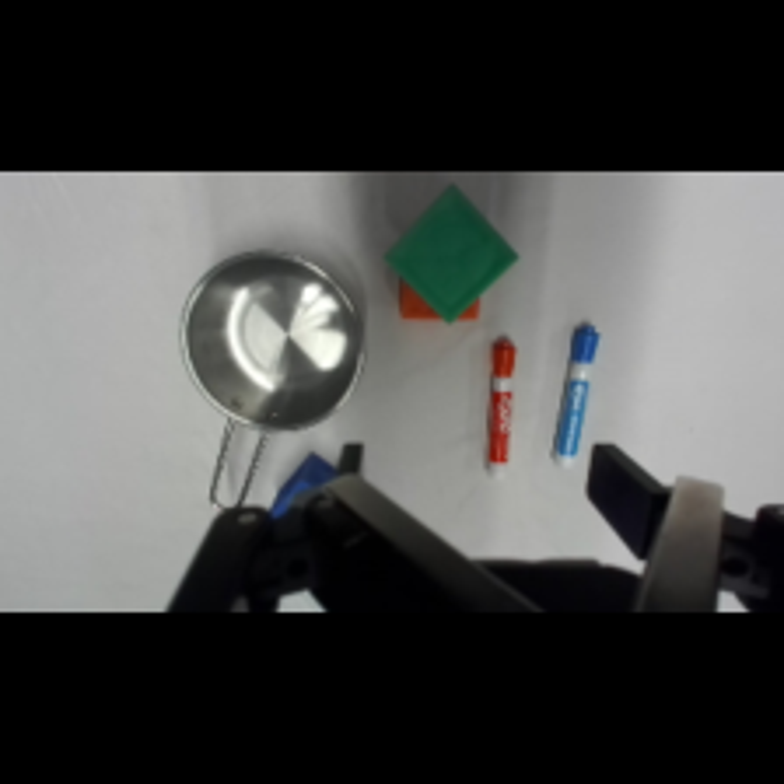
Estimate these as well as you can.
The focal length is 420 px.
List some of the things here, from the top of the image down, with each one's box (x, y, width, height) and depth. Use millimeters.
- green block: [385, 186, 133, 136]; 249 mm
- metal pot: [182, 252, 182, 259]; 357 mm
- orange block: [399, 280, 81, 42]; 315 mm
- blue marker: [553, 326, 49, 143]; 351 mm
- red marker: [490, 340, 28, 136]; 352 mm
- blue block: [270, 455, 70, 63]; 364 mm

